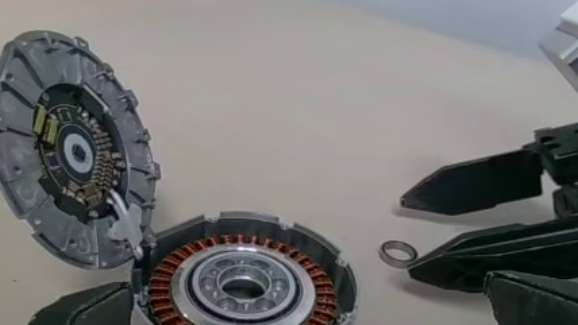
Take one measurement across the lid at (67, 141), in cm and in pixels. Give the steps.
Real span ~ 8.4 cm
Opposite edges: (28, 33), (112, 265)
Span in pixels = sqrt((112 - 28)**2 + (265 - 33)**2) = 247 px
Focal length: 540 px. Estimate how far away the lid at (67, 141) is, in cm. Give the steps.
Distance = focal length * real span / span in pixels = 540 * 8.4 / 247 = 18.4 cm
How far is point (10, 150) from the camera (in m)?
0.158
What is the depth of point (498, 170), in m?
0.282
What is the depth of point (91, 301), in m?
0.086
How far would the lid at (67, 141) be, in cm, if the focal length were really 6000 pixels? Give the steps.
Distance = focal length * real span / span in pixels = 6000 * 8.4 / 247 = 204.0 cm
